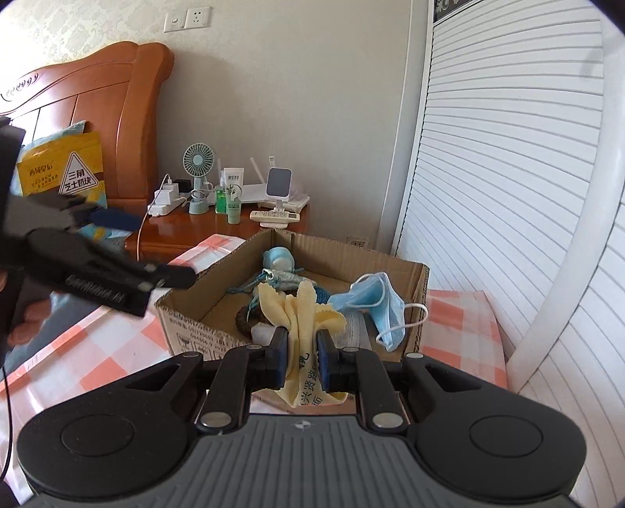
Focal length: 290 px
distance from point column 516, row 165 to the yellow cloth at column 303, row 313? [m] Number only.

0.477

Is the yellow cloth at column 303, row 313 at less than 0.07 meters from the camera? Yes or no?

no

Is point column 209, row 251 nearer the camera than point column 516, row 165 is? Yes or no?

no

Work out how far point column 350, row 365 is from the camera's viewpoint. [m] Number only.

0.093

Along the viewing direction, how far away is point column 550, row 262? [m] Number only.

0.298

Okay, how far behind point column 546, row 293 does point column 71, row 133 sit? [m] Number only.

0.366

